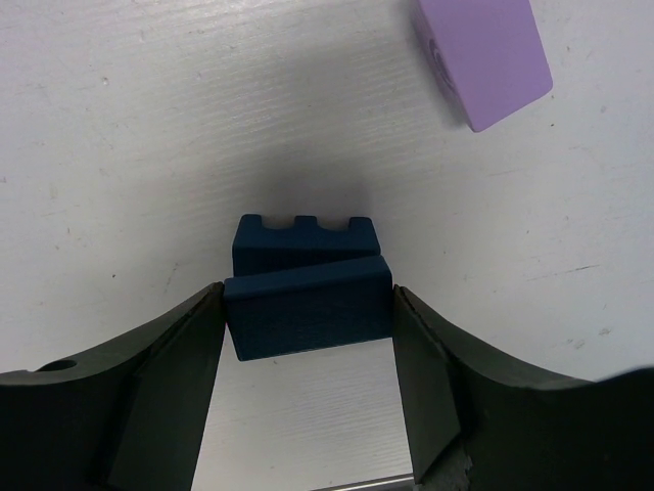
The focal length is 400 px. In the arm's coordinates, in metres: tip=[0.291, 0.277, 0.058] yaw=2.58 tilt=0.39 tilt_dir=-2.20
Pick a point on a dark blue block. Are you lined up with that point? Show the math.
Dark blue block: pixel (334, 304)
Spot straight below the gripper: (310, 296)
Error right in the picture ≈ 0.009 m
Error up in the picture ≈ 0.001 m
Picture right, in the arm's axes = (cos(yaw), sin(yaw)) = (cos(2.58), sin(2.58)) = (-0.846, 0.533)
Picture up, in the arm's axes = (-sin(yaw), cos(yaw)) = (-0.533, -0.846)
Move = error right × picture right + error up × picture up = 0.009 × (-0.846, 0.533) + 0.001 × (-0.533, -0.846) = (-0.008, 0.004) m
Target = tip + move = (0.291, 0.277) + (-0.008, 0.004) = (0.283, 0.281) m
Length of the move = √((-0.008)² + 0.004²) = 0.009 m
Lined up (within 0.02 m)? 0.009 < 0.02, so yes
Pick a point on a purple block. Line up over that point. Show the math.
Purple block: pixel (482, 45)
Spot straight below the gripper: (310, 296)
Error right in the picture ≈ 0.057 m
Error up in the picture ≈ 0.084 m
Picture right, in the arm's axes = (cos(yaw), sin(yaw)) = (cos(2.58), sin(2.58)) = (-0.846, 0.533)
Picture up, in the arm's axes = (-sin(yaw), cos(yaw)) = (-0.533, -0.846)
Move = error right × picture right + error up × picture up = 0.057 × (-0.846, 0.533) + 0.084 × (-0.533, -0.846) = (-0.093, -0.041) m
Target = tip + move = (0.291, 0.277) + (-0.093, -0.041) = (0.198, 0.236) m
Length of the move = √((-0.093)² + (-0.041)²) = 0.102 m
Already lined up (within 0.02 m)? 0.102 ≥ 0.02, so no
